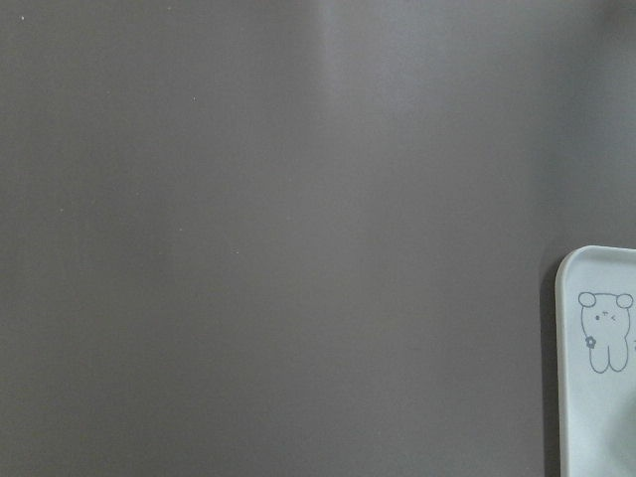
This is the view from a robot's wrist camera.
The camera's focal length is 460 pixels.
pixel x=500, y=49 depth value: 36.7 cm
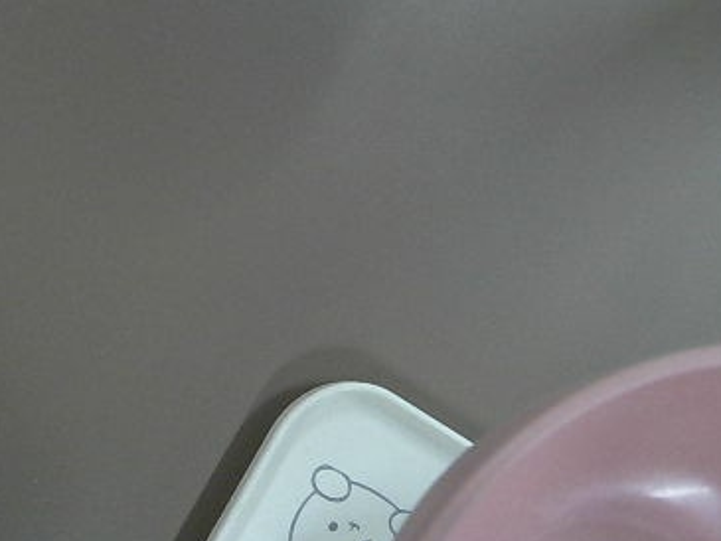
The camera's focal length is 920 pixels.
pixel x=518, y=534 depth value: 19.5 cm
